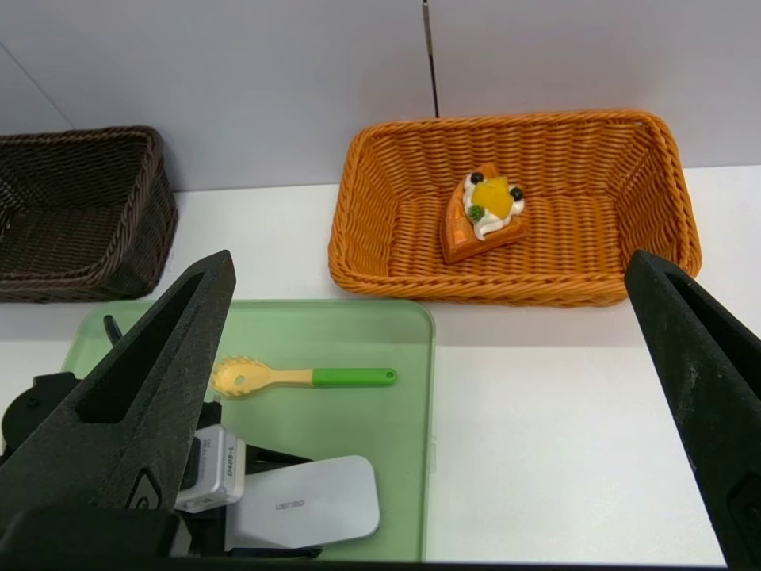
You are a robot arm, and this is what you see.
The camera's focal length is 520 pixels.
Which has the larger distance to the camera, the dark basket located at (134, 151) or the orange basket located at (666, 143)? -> dark basket
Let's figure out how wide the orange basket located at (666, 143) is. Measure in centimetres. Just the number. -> 18.3
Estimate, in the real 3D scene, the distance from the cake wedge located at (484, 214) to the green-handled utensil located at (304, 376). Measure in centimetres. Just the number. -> 22.1
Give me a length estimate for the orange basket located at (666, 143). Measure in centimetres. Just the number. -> 29.9
